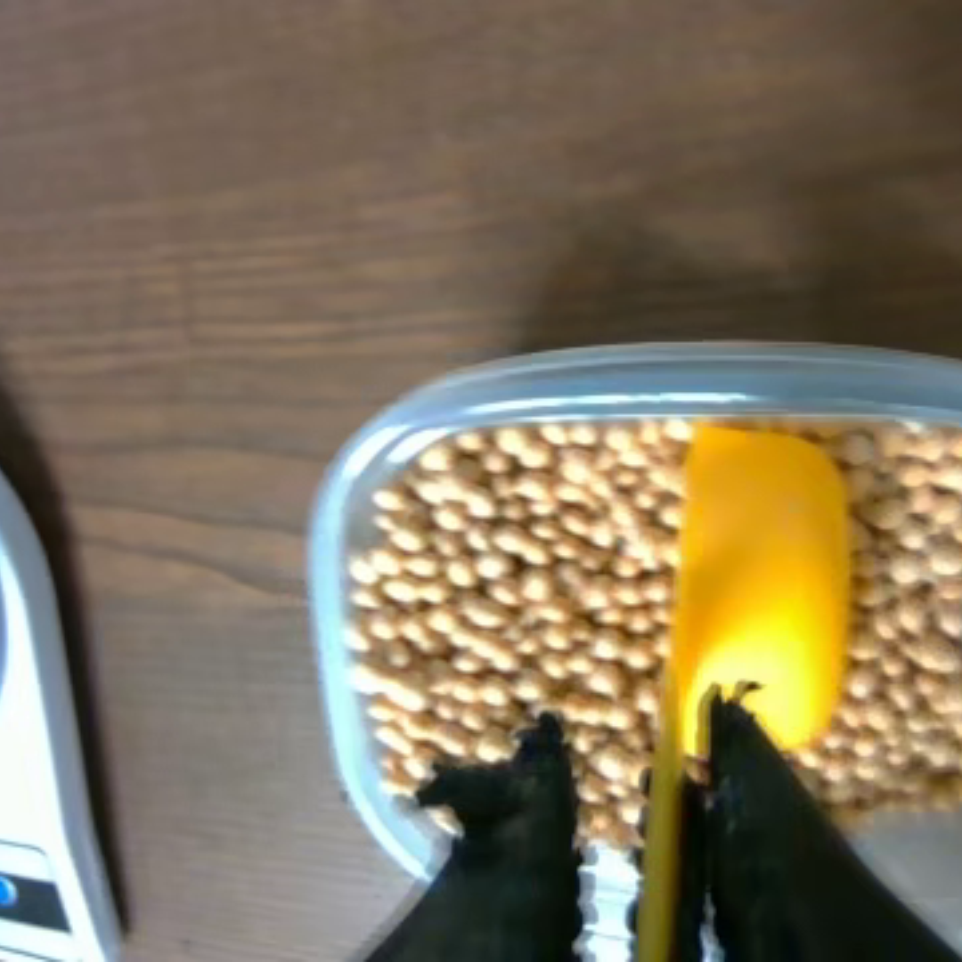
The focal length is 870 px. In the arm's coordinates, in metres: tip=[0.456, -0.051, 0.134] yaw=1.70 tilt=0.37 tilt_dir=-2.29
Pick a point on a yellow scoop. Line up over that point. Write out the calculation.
Yellow scoop: pixel (762, 575)
Going straight down, the gripper lands at: (703, 611)
Error right in the image ≈ 0.010 m
Error up in the image ≈ 0.007 m
Image right, in the arm's axes = (cos(yaw), sin(yaw)) = (cos(1.70), sin(1.70)) = (-0.129, 0.992)
Image up, in the arm's axes = (-sin(yaw), cos(yaw)) = (-0.992, -0.129)
Move = error right × image right + error up × image up = 0.010 × (-0.129, 0.992) + 0.007 × (-0.992, -0.129) = (-0.008, 0.009) m
Target = tip + move = (0.456, -0.051) + (-0.008, 0.009) = (0.448, -0.042) m
Length of the move = √((-0.008)² + 0.009²) = 0.012 m
Lined up before the move (within 0.02 m)? 0.012 < 0.02, so yes
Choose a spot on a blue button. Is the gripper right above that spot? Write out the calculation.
Blue button: pixel (4, 891)
Going straight down, the gripper lands at: (703, 611)
Error right in the image ≈ -0.263 m
Error up in the image ≈ -0.149 m
Image right, in the arm's axes = (cos(yaw), sin(yaw)) = (cos(1.70), sin(1.70)) = (-0.129, 0.992)
Image up, in the arm's axes = (-sin(yaw), cos(yaw)) = (-0.992, -0.129)
Move = error right × image right + error up × image up = -0.263 × (-0.129, 0.992) + (-0.149) × (-0.992, -0.129) = (0.182, -0.242) m
Target = tip + move = (0.456, -0.051) + (0.182, -0.242) = (0.638, -0.293) m
Length of the move = √(0.182² + (-0.242)²) = 0.303 m
Lined up (within 0.02 m)? 0.303 ≥ 0.02, so no
